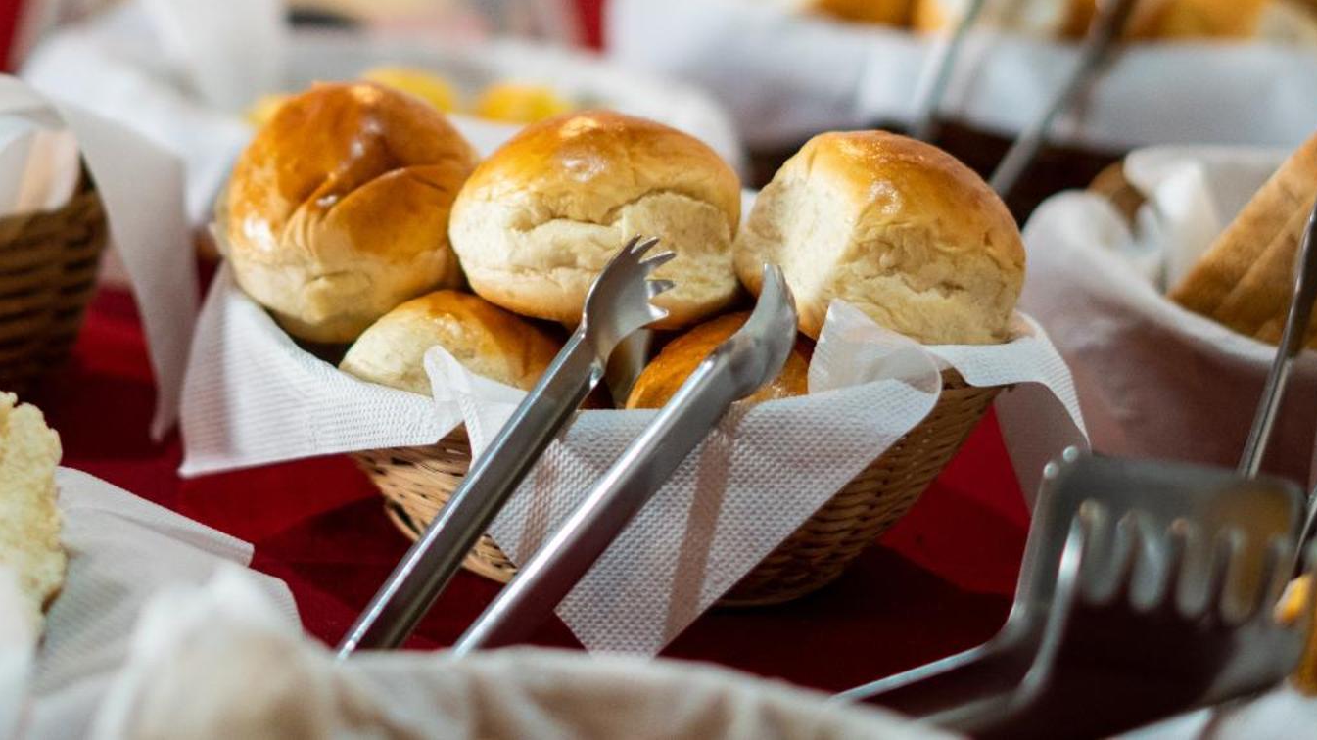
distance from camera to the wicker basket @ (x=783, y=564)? Around 84.2 cm.
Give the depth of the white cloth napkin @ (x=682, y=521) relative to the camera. Around 81.0 cm.
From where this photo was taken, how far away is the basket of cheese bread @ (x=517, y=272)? Around 85.4 cm.
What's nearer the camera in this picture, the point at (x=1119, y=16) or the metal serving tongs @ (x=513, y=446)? The metal serving tongs @ (x=513, y=446).
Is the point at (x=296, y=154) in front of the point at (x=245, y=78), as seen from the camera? Yes.
